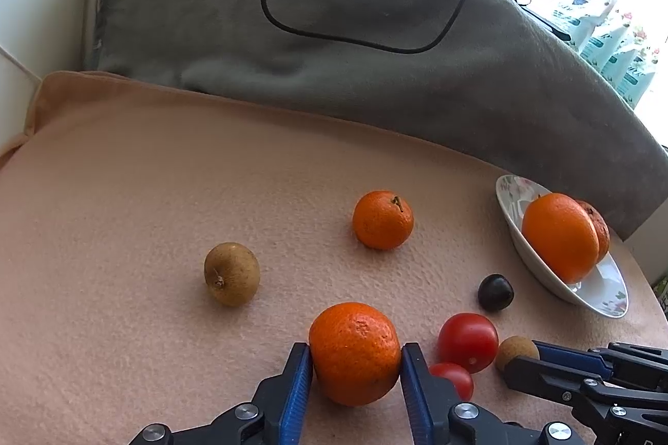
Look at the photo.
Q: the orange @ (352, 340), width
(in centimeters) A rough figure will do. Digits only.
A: 3
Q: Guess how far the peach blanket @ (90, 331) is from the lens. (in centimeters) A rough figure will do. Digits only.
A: 10
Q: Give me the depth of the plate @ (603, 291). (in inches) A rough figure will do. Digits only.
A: 9
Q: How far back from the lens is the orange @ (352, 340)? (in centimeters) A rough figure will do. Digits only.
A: 11
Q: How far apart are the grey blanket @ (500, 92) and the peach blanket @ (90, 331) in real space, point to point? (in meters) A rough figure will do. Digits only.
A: 0.35
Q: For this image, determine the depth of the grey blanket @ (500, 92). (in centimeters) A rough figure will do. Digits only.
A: 24
